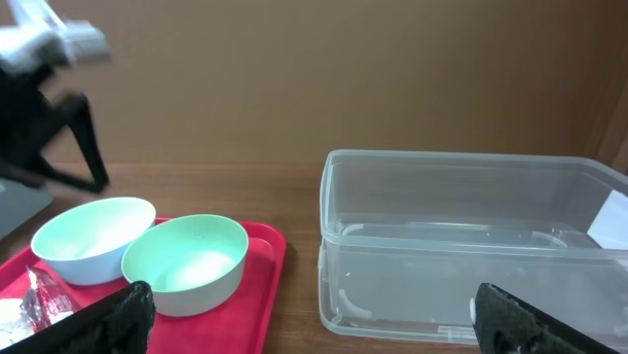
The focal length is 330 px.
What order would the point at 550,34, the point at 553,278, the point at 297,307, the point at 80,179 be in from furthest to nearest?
the point at 550,34
the point at 297,307
the point at 553,278
the point at 80,179

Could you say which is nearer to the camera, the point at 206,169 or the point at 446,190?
the point at 446,190

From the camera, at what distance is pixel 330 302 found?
32.4 cm

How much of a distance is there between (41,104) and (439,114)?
0.540m

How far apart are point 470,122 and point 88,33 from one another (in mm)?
554

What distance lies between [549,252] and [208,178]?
49.0 cm

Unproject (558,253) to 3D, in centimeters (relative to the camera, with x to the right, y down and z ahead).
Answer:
(17.8, 5.6, 24.0)

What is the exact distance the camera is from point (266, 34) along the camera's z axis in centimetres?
52.8

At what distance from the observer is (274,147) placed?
0.619 metres

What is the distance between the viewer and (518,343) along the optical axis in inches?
2.96

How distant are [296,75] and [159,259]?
35.3 cm

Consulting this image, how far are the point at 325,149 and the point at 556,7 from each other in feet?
1.359

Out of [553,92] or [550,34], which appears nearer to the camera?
[550,34]

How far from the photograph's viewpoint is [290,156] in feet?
2.055

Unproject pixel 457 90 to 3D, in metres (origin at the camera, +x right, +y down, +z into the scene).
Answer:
(0.240, -0.145, 0.554)

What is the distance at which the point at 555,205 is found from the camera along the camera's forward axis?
0.419 meters

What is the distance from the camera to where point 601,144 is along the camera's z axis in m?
0.582

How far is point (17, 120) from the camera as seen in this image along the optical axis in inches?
7.65

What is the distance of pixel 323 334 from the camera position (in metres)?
0.296

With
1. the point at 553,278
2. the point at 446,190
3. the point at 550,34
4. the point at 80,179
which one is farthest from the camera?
the point at 550,34

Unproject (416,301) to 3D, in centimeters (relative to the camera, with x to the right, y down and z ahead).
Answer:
(9.6, 11.6, 31.1)

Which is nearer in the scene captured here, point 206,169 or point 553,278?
point 553,278

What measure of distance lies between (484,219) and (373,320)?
230 millimetres
